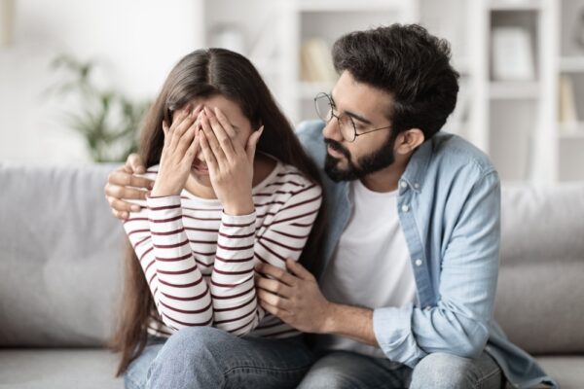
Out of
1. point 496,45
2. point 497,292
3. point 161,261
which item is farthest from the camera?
point 496,45

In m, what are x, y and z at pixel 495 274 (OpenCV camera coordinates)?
(0.43, 0.17, 1.63)

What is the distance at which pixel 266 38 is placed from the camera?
4.52 metres

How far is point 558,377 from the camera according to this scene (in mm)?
1804

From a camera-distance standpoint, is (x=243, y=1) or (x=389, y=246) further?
(x=243, y=1)

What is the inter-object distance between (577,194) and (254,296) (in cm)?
93

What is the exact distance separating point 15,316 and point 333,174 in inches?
35.6

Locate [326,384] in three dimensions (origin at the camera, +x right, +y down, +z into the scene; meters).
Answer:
(0.07, 0.40, 1.60)

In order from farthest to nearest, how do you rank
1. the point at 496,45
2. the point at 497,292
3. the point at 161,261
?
the point at 496,45 → the point at 497,292 → the point at 161,261

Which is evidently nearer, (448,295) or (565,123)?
(448,295)

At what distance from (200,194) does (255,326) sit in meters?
0.32

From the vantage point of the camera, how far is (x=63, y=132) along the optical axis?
4539mm

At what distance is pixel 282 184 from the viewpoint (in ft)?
5.80

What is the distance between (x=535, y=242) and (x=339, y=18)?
2823 mm

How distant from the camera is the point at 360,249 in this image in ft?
5.83

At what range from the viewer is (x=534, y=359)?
6.21ft

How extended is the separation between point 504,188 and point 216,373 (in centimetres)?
102

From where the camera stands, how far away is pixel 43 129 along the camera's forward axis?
4531mm

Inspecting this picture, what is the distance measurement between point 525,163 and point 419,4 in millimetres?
1106

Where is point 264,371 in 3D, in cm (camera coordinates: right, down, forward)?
(-6, 37, 162)

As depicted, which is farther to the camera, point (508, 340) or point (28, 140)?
point (28, 140)

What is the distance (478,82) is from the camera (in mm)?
4273

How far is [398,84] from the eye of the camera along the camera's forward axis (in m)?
1.69
